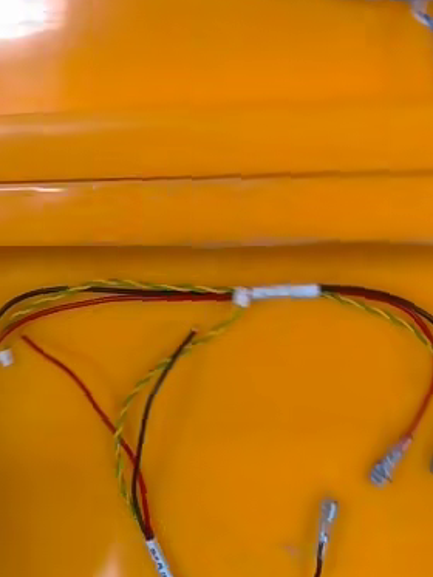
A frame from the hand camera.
Does the spot at (198, 192) or the spot at (101, 399) sit farther from the camera?
The spot at (101, 399).
Need depth of the spot at (314, 291) from the camera. Measure in cm. A rough figure will do. Spell it out.
Twenty-one centimetres.
What's the depth to the spot at (54, 368) (cm)? A rough figure will do. Spell it out.
Twenty-three centimetres.
Distance from camera to the spot at (350, 393): does it exceed 40 centimetres?
No.
Give an estimate of the distance between the spot at (385, 385) and the spot at (371, 14). Measure in cm. A rough figure will do. Spell it out.
Twelve centimetres.
If you stretched a string from the spot at (101, 399) straight to the spot at (198, 192), how long would it be (cm)? A rough figure will do. Spell it out.
Eleven centimetres.
Let me know the depth of the spot at (371, 14). Measure in cm. A rough figure will do. Spell it out.
Nineteen centimetres.
Is the spot at (385, 385) less than 8.8 centimetres out from the lens?
No.
